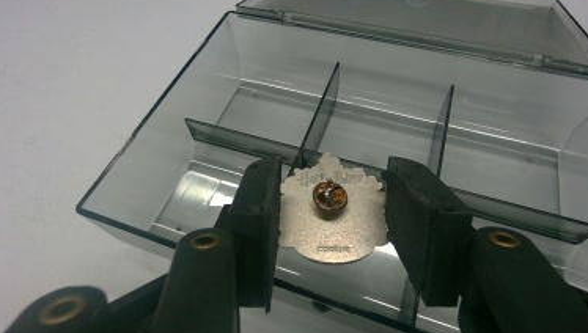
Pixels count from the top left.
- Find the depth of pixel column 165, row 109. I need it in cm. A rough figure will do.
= 15
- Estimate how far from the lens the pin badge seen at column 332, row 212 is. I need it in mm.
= 95
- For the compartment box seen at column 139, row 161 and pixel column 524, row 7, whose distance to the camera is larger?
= pixel column 524, row 7
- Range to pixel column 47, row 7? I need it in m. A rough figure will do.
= 0.28
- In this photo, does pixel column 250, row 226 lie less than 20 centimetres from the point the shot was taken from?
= Yes.
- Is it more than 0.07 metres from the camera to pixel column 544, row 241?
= Yes.
